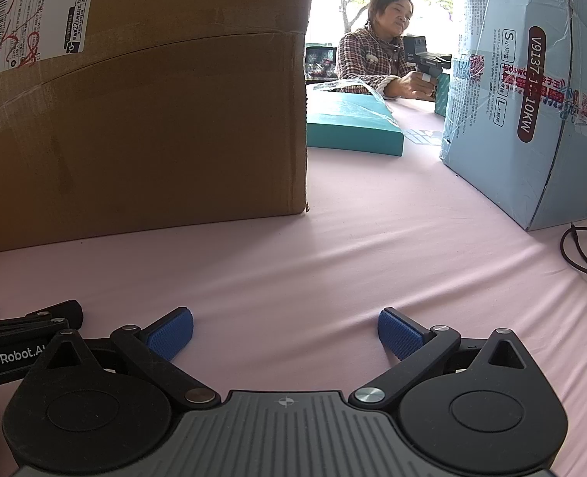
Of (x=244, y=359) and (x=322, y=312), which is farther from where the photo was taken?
(x=322, y=312)

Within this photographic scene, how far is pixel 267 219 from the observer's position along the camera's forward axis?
0.237 meters

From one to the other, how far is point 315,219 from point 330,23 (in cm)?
364.0

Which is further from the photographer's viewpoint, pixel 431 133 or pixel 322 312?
pixel 431 133

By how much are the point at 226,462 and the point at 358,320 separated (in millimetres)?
128

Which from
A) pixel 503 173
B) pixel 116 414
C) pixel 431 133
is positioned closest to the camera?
pixel 116 414

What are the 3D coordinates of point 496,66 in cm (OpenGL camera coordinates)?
(21.4, 18.0, -20.6)

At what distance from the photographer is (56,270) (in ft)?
0.598

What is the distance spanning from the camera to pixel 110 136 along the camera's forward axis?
164 mm

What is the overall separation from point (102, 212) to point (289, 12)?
0.675 ft

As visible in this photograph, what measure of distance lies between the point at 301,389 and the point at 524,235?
262 millimetres

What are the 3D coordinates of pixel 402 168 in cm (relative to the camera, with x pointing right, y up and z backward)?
(13.5, 8.7, -33.4)

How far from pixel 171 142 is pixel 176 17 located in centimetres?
8.7

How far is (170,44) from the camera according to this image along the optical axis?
13.7 cm

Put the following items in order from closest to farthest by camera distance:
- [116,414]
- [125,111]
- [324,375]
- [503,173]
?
[116,414], [324,375], [125,111], [503,173]

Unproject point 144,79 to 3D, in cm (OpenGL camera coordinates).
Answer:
(-9.4, 10.2, -14.6)

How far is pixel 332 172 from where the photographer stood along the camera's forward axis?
1.026 feet

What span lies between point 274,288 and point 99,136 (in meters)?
0.163

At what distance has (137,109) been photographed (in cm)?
15.7

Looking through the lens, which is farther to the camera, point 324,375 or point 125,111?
point 125,111

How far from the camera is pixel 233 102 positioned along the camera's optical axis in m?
0.170

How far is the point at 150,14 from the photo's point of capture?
121 mm

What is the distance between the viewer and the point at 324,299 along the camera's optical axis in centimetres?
16.9
